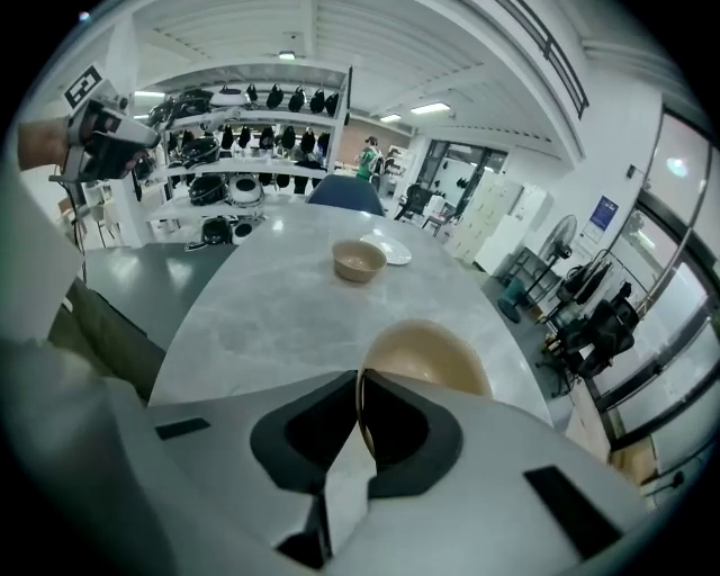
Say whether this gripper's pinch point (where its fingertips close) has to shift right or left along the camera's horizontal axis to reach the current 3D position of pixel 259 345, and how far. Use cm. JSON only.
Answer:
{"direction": "left", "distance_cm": 13.4}

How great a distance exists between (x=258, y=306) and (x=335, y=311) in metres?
0.130

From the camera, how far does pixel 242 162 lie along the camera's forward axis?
1.141 m

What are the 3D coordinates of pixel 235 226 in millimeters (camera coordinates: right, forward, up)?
(-1349, 1522, 656)

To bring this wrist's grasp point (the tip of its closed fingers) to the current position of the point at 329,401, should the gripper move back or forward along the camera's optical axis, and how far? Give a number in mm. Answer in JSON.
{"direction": "back", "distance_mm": 29}

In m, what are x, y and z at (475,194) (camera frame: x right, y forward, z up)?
(2.217, 2.709, 1.832)

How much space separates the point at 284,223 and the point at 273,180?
5.657ft

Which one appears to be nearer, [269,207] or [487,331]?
[487,331]

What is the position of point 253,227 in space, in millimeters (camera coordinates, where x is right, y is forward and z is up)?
(-1138, 1566, 634)

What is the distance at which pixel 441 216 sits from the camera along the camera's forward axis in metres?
3.788

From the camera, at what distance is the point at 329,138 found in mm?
1431

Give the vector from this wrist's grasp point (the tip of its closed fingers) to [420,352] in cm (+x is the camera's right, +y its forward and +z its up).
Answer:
(5.9, 3.4, -0.4)

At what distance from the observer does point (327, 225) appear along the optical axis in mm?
528

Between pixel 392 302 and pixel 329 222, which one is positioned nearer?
pixel 392 302

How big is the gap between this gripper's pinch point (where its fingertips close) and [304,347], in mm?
144

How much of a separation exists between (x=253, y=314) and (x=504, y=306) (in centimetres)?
262.2

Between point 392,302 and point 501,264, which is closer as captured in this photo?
point 392,302

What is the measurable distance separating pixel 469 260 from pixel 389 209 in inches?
96.95

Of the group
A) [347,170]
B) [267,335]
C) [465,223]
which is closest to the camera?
[267,335]

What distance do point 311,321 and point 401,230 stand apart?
0.547 metres

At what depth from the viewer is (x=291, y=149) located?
1471mm

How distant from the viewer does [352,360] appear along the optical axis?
0.230 meters

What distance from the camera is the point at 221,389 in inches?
5.93

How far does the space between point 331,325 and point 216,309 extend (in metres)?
0.190

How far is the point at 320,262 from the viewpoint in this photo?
0.374 metres

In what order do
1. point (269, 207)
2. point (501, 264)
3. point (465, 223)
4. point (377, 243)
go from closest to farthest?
point (377, 243) < point (269, 207) < point (501, 264) < point (465, 223)

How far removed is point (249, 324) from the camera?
225 millimetres
